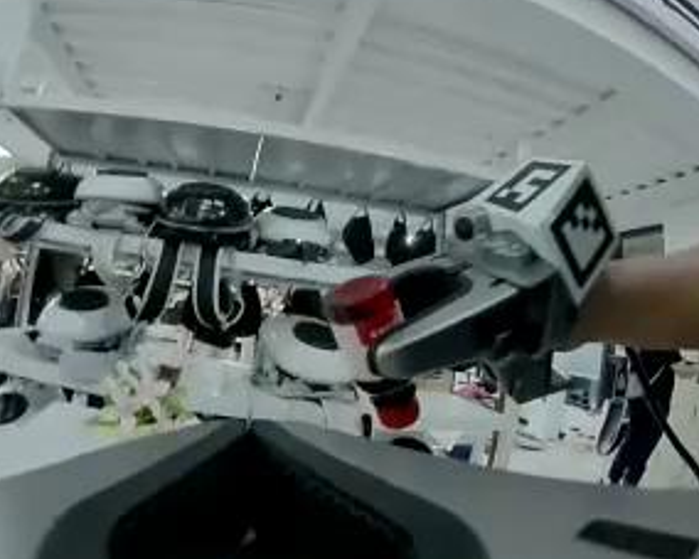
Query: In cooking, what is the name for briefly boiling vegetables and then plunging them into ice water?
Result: Blanching
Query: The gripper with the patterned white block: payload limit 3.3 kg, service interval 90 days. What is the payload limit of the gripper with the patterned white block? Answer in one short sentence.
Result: Its payload limit is 3.3 kg.
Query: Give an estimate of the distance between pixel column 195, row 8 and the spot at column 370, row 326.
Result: 2292mm.
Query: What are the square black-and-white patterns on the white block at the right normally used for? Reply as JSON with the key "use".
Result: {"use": "letting a camera identify and track the position of an object"}
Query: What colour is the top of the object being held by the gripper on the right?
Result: Red
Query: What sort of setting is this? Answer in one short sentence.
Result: It is a bright indoor space with shelves full of black and white equipment.
